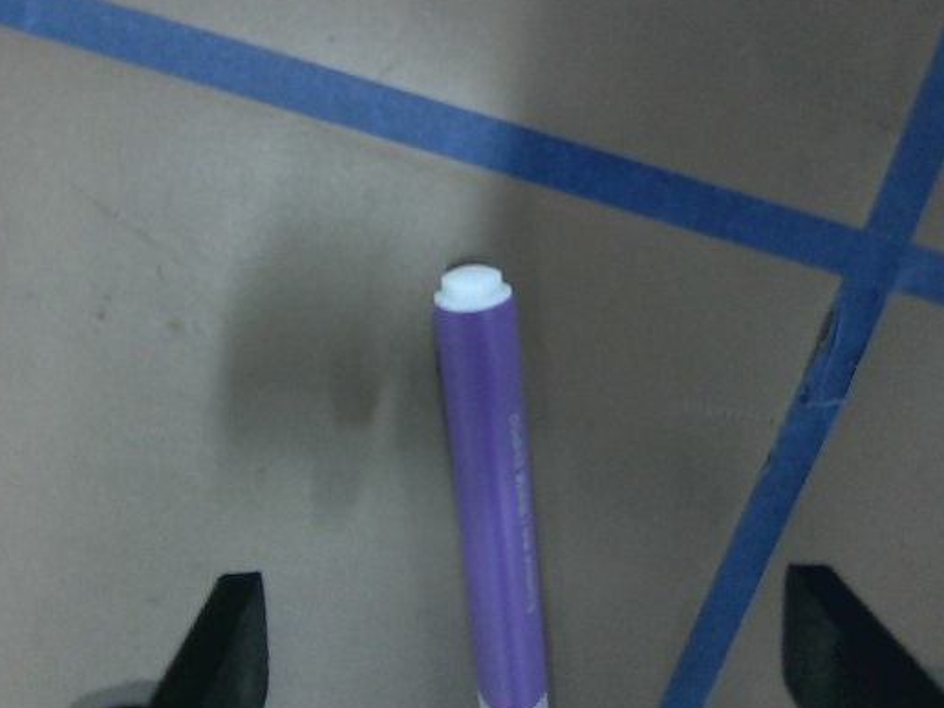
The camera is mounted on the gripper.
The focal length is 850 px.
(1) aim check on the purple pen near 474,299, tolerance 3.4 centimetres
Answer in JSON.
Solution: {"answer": false}
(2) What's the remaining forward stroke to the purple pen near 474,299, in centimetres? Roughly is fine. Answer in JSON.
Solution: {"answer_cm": 1}
